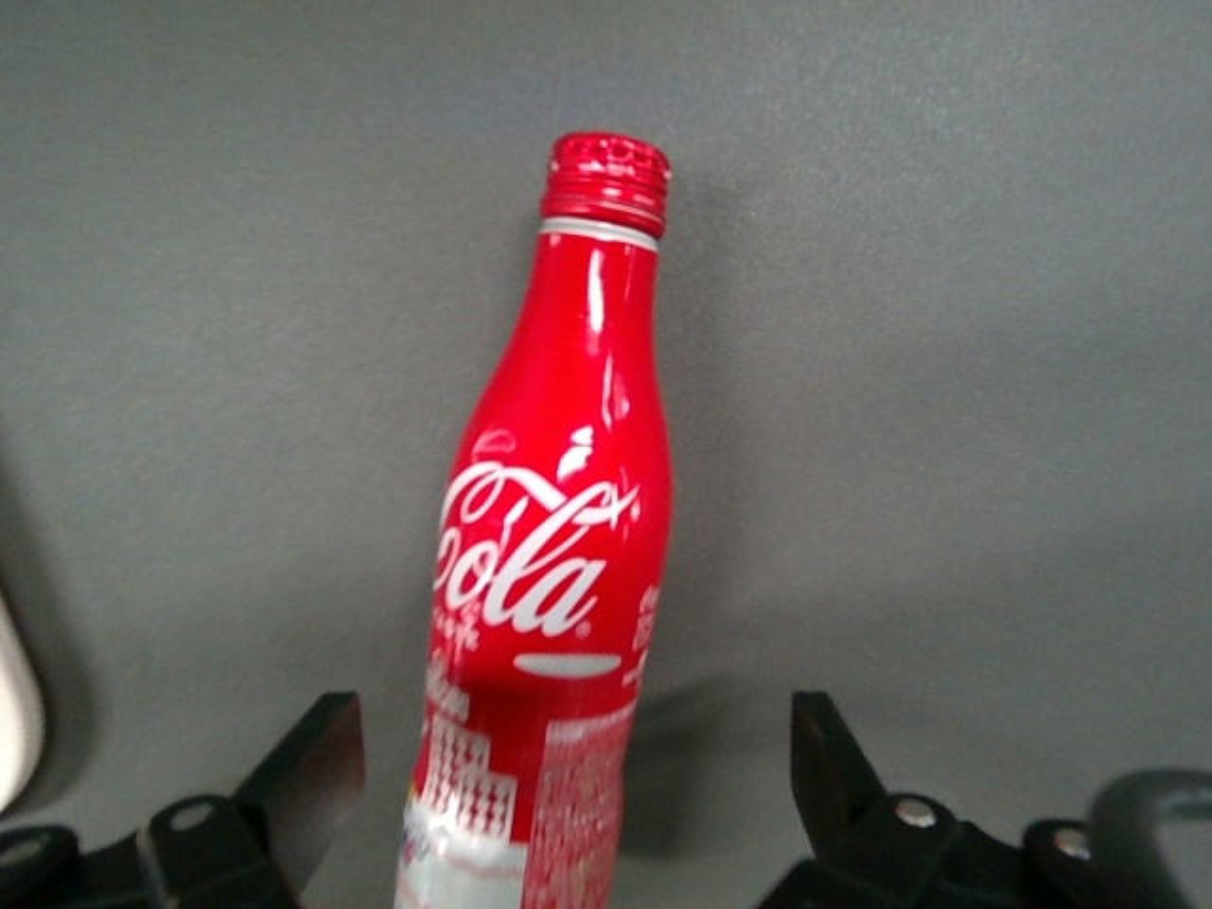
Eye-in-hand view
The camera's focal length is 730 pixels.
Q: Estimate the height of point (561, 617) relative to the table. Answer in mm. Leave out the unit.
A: 47
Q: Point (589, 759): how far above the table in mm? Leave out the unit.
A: 41
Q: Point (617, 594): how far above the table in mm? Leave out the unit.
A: 43
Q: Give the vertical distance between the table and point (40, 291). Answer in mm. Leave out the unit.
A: 0
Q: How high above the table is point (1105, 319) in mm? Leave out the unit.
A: 0
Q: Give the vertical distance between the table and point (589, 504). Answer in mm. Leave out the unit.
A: 46
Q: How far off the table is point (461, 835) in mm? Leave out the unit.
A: 46
